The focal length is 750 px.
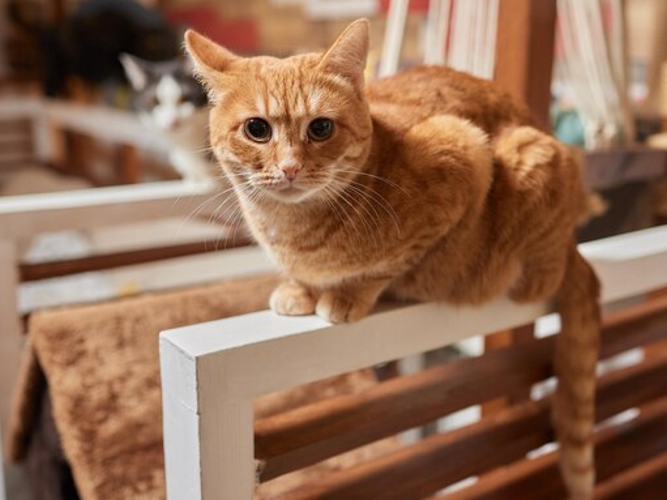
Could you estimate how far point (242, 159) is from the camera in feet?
2.25

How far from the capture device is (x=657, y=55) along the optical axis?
1337 millimetres

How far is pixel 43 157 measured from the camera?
12.1ft

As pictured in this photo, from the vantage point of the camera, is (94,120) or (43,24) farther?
(43,24)

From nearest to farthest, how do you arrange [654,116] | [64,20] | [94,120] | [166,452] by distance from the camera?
[166,452] < [654,116] < [94,120] < [64,20]

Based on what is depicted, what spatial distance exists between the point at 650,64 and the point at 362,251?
2.98 ft

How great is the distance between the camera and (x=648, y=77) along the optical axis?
1.38 meters

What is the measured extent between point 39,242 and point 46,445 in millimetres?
1937

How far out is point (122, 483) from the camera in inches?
36.8

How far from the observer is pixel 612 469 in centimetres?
97

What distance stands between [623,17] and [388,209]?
666 millimetres

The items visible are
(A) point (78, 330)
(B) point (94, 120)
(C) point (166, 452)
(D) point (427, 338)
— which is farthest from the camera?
(B) point (94, 120)

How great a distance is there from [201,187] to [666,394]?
2.68 ft

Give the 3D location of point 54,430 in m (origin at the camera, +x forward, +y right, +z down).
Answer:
(1.03, -0.38, 0.25)

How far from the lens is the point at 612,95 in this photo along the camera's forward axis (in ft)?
3.91

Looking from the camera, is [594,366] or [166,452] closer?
[166,452]

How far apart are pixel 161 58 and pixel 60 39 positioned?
2.07 ft

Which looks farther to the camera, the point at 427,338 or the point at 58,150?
the point at 58,150

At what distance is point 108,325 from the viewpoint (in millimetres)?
1075

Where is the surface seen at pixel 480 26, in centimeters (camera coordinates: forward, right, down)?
(106, 21, -31)

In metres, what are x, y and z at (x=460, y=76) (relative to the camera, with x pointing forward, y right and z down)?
(0.86, 0.14, -0.20)

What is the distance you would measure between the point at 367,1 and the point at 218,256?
0.84m

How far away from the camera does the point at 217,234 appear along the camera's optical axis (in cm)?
146
